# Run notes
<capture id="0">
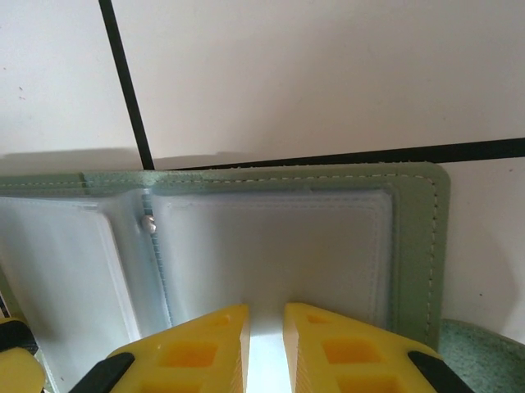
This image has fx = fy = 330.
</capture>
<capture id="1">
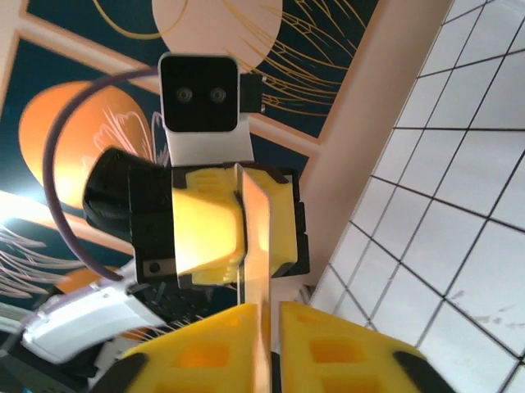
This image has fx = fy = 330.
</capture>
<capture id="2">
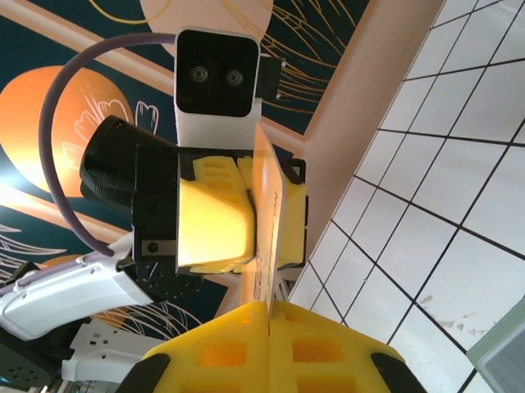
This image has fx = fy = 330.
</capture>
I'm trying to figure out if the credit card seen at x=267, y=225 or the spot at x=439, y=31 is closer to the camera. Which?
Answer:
Of the credit card seen at x=267, y=225 and the spot at x=439, y=31, the one in front from the camera's view is the credit card seen at x=267, y=225.
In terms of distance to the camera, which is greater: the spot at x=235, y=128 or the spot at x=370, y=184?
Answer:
Of the spot at x=235, y=128 and the spot at x=370, y=184, the more remote from the camera is the spot at x=370, y=184.
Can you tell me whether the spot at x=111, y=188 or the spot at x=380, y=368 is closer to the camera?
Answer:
Of the spot at x=380, y=368 and the spot at x=111, y=188, the one nearer the lens is the spot at x=380, y=368.
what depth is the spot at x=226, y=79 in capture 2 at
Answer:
The range from the camera to the spot at x=226, y=79 in capture 2 is 6.8 inches.
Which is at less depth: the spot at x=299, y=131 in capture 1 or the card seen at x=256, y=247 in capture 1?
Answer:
For the spot at x=299, y=131 in capture 1 versus the card seen at x=256, y=247 in capture 1, closer to the camera is the card seen at x=256, y=247 in capture 1.
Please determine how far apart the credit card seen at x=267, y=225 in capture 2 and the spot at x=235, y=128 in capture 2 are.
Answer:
The real-world distance between the credit card seen at x=267, y=225 in capture 2 and the spot at x=235, y=128 in capture 2 is approximately 4.3 inches.
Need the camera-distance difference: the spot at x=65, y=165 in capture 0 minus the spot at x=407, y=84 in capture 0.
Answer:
How much farther the spot at x=65, y=165 in capture 0 is than the spot at x=407, y=84 in capture 0 from the camera: 1.5 inches.
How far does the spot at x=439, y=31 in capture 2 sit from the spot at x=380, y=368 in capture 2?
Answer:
The Euclidean distance from the spot at x=380, y=368 in capture 2 to the spot at x=439, y=31 in capture 2 measures 26.0 inches.
